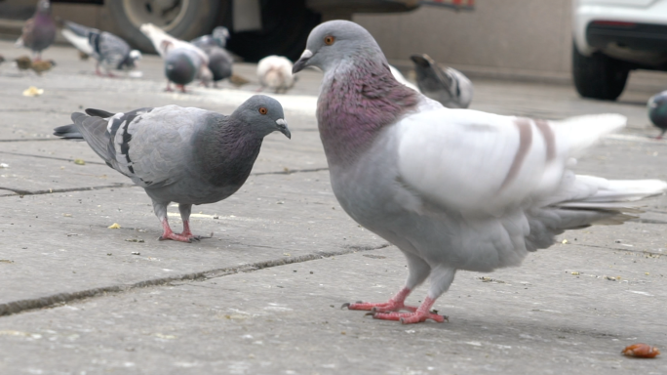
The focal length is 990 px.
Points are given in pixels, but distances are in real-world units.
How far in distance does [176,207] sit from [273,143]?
83.9 inches

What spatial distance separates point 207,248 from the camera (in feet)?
10.5

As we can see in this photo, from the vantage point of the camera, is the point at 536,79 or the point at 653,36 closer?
the point at 653,36

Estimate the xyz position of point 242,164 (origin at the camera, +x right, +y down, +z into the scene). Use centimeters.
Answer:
(-31, -8, 336)

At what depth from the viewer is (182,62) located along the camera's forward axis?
8.87 m

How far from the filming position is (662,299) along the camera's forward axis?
2.92m

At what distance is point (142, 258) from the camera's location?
2.94m

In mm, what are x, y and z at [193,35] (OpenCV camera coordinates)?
(-1771, -1919, 12469)

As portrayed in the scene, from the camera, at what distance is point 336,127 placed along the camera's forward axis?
2490mm

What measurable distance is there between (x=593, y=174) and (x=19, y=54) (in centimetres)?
929

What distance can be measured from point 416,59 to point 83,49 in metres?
5.30

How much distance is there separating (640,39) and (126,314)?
848 centimetres

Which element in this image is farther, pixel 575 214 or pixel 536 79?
pixel 536 79

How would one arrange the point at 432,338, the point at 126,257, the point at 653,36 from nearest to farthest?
the point at 432,338, the point at 126,257, the point at 653,36

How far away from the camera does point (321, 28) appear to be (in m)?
2.68

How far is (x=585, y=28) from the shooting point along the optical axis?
10352 mm

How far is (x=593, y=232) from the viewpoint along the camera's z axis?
408 cm

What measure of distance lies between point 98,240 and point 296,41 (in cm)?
1143

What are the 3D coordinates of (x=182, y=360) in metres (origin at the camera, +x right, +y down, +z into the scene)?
(-0.30, 0.34, 1.95)

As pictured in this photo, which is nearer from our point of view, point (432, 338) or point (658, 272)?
point (432, 338)

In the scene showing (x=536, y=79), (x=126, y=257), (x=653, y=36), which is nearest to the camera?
(x=126, y=257)

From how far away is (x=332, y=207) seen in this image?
4.17 m

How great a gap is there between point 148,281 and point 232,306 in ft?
0.95
